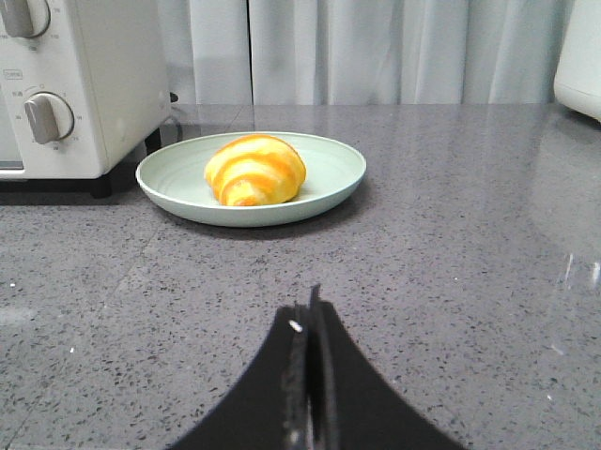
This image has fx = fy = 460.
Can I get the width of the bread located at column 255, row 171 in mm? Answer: roughly 82mm
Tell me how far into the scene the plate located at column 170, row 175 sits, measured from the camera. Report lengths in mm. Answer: roughly 420mm
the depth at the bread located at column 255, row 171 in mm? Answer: roughly 349mm
